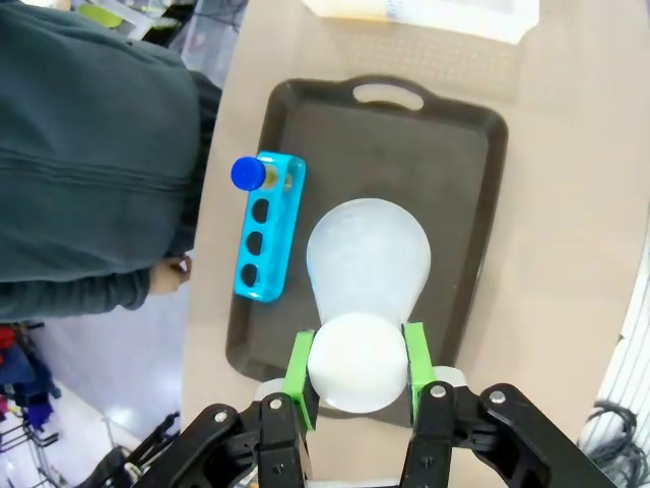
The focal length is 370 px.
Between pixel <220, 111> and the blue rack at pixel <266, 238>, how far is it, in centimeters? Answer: Somewhere around 21.3 centimetres.
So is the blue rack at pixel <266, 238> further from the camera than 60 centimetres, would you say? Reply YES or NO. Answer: NO
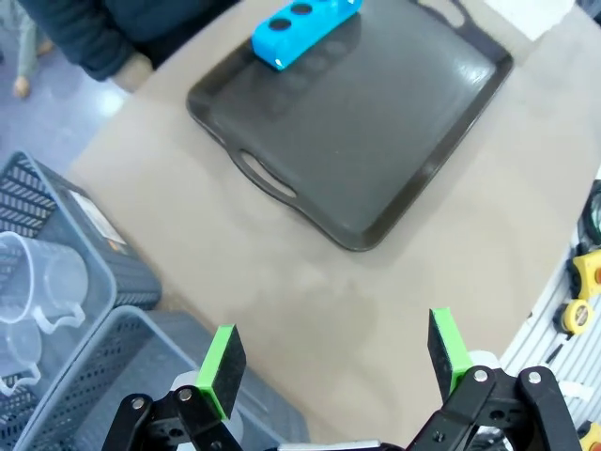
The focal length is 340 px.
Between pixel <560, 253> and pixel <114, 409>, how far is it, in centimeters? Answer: Somewhere around 62.7 centimetres.
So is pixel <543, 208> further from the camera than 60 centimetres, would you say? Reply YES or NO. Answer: NO
